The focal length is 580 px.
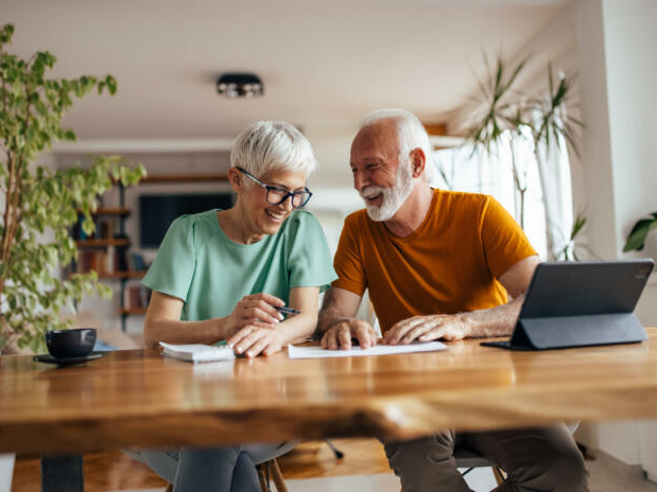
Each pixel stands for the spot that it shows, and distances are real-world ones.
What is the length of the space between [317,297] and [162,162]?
6845mm

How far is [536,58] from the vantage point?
439 centimetres

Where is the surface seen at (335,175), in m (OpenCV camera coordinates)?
(0.09, -0.89, 7.33)

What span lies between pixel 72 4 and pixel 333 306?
293cm

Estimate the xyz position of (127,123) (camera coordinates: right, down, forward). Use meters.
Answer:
(-2.21, -1.35, 6.43)

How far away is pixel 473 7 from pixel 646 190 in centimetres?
162

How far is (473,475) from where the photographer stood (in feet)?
9.60

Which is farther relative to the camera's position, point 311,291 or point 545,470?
point 311,291

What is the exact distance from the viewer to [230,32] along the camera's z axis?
161 inches

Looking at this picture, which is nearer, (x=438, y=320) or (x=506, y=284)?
(x=438, y=320)

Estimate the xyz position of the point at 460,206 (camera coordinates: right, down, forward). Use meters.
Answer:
(0.44, -0.13, 1.94)

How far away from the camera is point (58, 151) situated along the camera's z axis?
7507 millimetres

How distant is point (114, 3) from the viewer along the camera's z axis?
3606 millimetres

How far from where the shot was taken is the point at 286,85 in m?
5.25

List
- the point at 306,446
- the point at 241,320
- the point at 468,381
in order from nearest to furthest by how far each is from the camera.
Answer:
the point at 468,381 < the point at 241,320 < the point at 306,446

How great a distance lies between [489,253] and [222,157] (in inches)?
262

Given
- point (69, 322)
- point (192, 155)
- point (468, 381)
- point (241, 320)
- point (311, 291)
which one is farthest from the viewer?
point (192, 155)

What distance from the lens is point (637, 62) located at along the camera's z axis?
10.3 feet

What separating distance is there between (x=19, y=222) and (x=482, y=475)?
257 centimetres

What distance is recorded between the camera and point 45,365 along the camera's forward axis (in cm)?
120

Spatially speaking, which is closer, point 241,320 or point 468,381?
point 468,381

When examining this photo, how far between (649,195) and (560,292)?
2390 mm

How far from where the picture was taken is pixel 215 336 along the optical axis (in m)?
1.38
